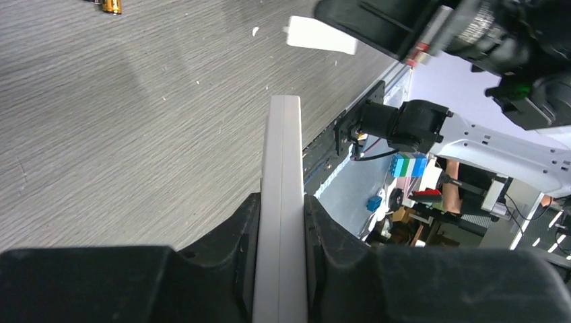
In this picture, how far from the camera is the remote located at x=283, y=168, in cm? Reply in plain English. It's roughly 13.8 centimeters from the lens.
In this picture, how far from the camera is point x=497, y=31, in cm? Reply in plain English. It's roughly 23.4 centimeters from the lens.
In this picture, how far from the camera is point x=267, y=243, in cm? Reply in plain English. It's roughly 11.0 centimeters from the lens.
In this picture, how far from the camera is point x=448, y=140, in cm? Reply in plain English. It's roughly 46.5 centimeters from the lens.
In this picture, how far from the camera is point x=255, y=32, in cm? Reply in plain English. It's roughly 28.7 centimeters from the lens.
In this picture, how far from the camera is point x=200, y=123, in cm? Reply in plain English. It's roughly 26.9 centimeters from the lens.
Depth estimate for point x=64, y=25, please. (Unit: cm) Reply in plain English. Somewhere near 16.6 centimeters.
